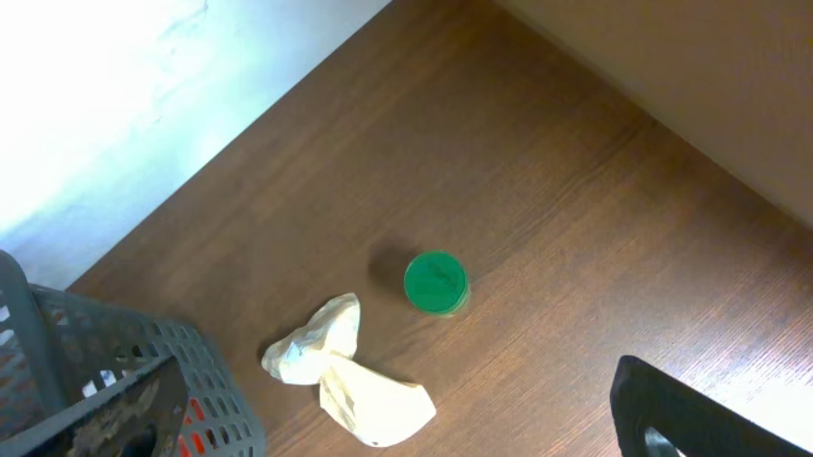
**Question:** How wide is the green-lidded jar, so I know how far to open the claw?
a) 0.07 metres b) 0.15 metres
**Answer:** a) 0.07 metres

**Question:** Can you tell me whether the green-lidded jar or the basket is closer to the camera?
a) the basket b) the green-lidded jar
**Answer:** a) the basket

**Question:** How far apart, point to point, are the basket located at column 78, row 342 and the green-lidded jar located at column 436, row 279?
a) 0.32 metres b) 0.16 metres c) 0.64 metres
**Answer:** a) 0.32 metres

